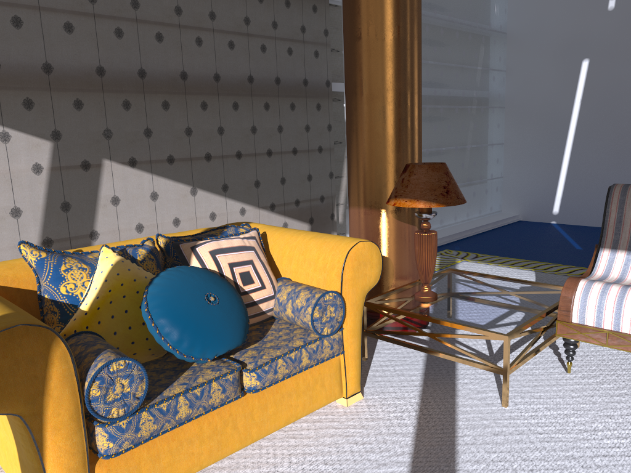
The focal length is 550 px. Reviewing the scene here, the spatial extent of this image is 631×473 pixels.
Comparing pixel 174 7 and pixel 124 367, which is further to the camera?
pixel 174 7

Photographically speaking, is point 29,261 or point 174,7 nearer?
point 29,261

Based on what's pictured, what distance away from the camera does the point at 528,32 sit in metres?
7.40

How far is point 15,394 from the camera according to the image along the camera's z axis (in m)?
1.60

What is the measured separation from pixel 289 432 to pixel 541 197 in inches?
246

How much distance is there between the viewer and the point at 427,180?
2905 mm

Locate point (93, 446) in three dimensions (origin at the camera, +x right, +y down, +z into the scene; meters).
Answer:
(-0.79, 0.69, 1.86)

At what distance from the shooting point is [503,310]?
426 inches

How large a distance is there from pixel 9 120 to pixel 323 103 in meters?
2.83

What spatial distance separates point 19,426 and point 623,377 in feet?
9.20

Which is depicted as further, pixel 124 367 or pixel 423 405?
pixel 423 405

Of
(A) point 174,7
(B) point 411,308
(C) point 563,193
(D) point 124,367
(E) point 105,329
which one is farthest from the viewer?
(B) point 411,308

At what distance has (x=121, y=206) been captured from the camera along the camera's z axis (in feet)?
13.1

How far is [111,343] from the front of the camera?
216 cm

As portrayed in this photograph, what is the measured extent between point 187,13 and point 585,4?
521 centimetres

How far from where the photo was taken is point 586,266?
5243 millimetres

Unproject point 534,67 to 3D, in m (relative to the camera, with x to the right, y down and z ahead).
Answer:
(2.81, -2.38, 7.43)

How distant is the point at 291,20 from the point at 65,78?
216cm

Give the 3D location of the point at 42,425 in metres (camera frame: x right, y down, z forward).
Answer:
(-0.87, 0.56, 1.68)

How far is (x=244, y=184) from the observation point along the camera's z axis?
15.7 ft

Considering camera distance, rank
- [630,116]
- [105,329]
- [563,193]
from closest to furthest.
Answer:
[105,329], [630,116], [563,193]

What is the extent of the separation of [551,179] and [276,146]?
435cm

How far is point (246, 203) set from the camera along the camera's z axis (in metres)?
4.83
